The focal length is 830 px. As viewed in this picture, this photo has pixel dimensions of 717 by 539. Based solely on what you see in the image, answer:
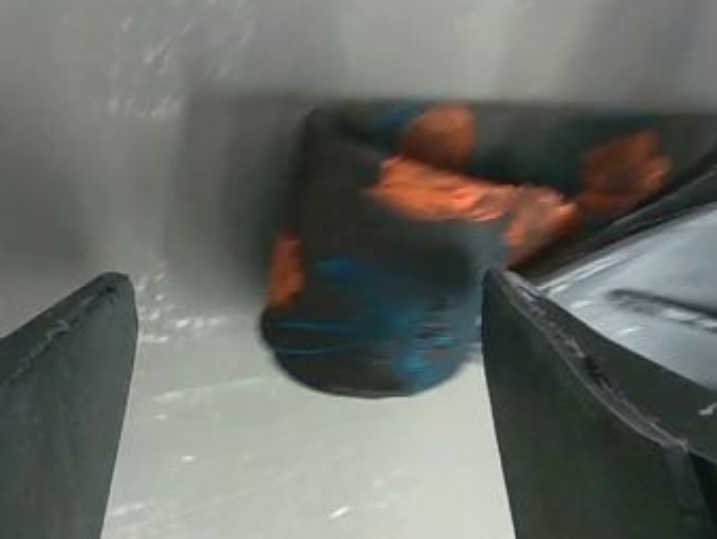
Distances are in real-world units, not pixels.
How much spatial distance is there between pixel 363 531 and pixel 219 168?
110 mm

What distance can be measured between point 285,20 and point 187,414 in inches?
3.29

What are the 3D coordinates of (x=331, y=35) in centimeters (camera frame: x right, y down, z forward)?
(-0.5, -4.8, 16.5)

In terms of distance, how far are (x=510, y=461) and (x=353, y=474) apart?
8.4 cm

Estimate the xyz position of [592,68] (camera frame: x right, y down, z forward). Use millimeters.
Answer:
(61, -53, 217)

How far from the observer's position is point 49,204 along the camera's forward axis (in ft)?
0.465

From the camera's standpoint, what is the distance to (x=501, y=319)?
0.136 meters

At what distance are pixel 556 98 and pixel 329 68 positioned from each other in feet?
0.236

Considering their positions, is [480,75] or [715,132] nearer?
[480,75]

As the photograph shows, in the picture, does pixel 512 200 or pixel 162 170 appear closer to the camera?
pixel 162 170

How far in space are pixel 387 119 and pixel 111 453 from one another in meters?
0.089

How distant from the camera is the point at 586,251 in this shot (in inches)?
7.67

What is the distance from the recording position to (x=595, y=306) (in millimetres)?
193

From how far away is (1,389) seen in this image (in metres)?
0.091

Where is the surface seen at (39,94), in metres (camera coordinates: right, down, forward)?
(-0.054, -0.029, 0.134)

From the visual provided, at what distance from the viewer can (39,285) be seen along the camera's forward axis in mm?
146

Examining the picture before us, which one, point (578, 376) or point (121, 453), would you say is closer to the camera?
point (578, 376)

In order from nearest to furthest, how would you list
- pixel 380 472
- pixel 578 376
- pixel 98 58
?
1. pixel 578 376
2. pixel 98 58
3. pixel 380 472

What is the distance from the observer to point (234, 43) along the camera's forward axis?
152 mm

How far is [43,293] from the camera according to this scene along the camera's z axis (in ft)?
0.481

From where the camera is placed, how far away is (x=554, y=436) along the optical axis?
109mm

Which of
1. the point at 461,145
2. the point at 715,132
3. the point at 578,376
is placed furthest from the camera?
the point at 715,132

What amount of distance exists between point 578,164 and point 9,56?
14.8 centimetres
